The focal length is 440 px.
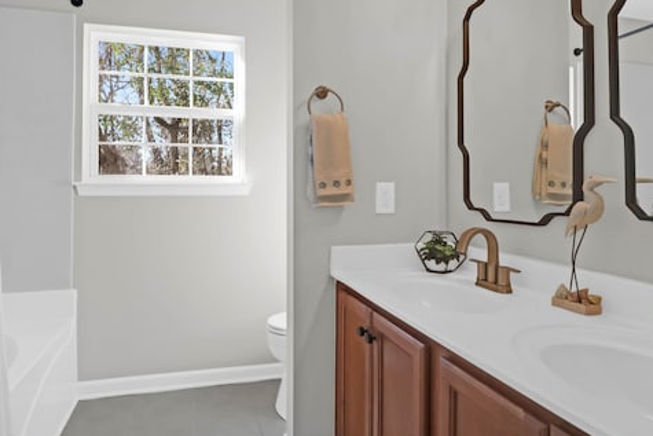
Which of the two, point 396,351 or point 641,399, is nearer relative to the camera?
point 641,399

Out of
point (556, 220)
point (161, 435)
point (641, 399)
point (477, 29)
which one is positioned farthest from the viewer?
point (161, 435)

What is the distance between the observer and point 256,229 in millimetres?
2837

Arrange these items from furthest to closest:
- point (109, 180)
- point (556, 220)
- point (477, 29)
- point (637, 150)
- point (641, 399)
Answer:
point (109, 180), point (477, 29), point (556, 220), point (637, 150), point (641, 399)

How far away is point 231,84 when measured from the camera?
2832 mm

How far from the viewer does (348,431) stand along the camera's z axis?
177 centimetres

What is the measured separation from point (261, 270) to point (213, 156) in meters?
0.81

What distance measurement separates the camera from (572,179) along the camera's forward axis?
143 centimetres

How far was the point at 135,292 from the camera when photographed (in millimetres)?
2628

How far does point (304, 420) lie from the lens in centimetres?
190

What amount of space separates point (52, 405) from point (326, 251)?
1.52 meters

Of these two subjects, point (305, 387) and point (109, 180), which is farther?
point (109, 180)

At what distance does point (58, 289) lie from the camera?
2.43 m

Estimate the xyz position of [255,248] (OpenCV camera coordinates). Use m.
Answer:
(-0.47, 0.19, 2.84)

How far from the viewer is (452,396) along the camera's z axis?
3.59 feet

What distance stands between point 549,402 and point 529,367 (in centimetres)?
11

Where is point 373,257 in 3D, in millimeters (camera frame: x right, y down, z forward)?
(199, 171, 1936)

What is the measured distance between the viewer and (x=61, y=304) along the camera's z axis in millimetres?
2430

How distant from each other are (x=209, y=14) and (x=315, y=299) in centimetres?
194

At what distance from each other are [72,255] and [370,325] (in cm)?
188

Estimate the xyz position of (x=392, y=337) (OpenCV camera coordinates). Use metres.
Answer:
(0.20, 0.36, 1.37)

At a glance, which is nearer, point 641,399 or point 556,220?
point 641,399

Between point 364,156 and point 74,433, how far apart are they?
197 cm
